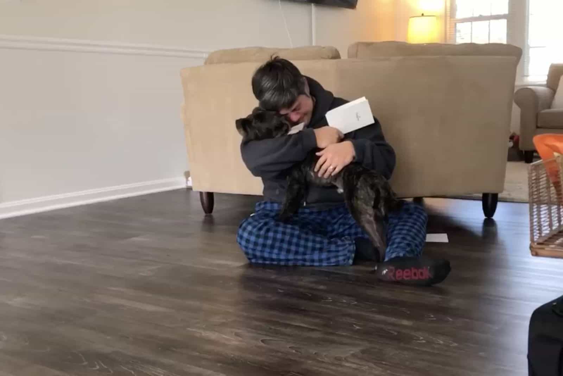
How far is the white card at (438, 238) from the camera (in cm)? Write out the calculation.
Edge pixels: (425, 238), (448, 238)
True size ≈ 8.4 cm
Apparent size = 448 - 425 = 23 px
Focal length ≈ 630 px
Depth = focal length × true size / apparent size = 630 × 8.4 / 23 = 230.1 cm
